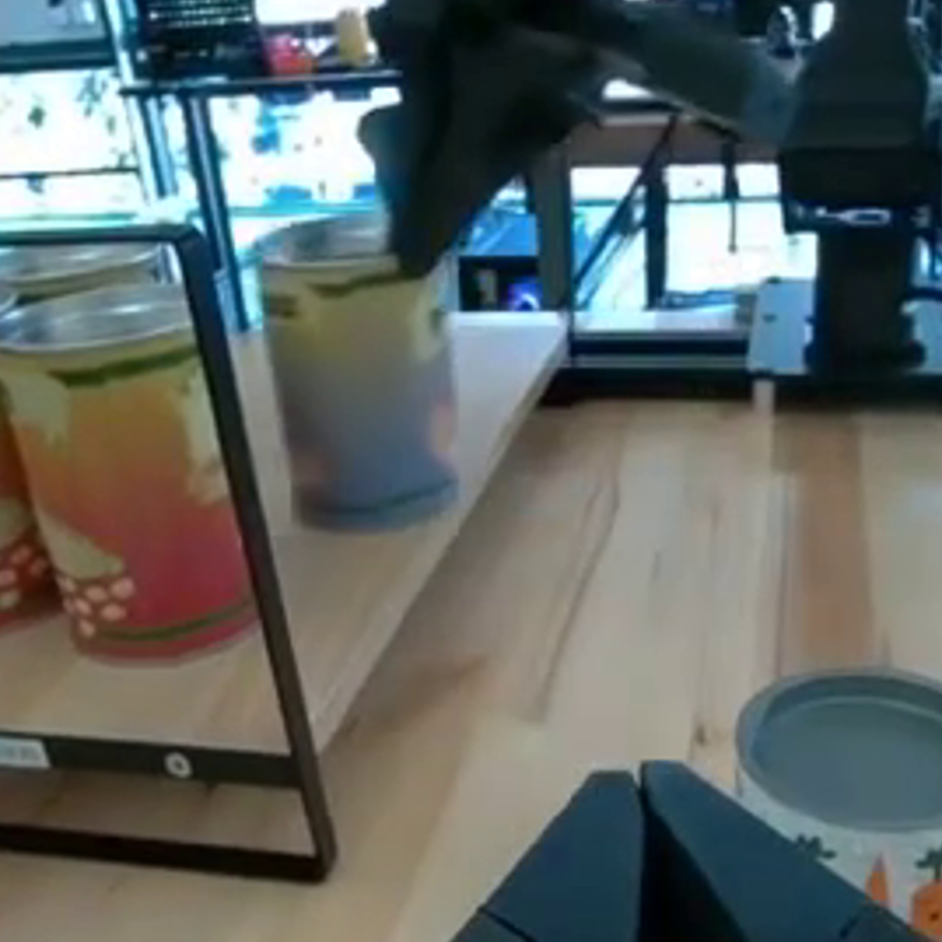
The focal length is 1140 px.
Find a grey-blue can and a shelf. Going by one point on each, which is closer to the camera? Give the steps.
Grey-blue can: pixel (358, 376), depth ≈ 39.8 cm
Shelf: pixel (26, 691), depth ≈ 33.9 cm
Compare the depths: 33.9 < 39.8
Closer: shelf
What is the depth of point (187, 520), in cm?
33.1
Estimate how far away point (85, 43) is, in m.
3.502
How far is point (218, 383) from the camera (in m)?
0.250
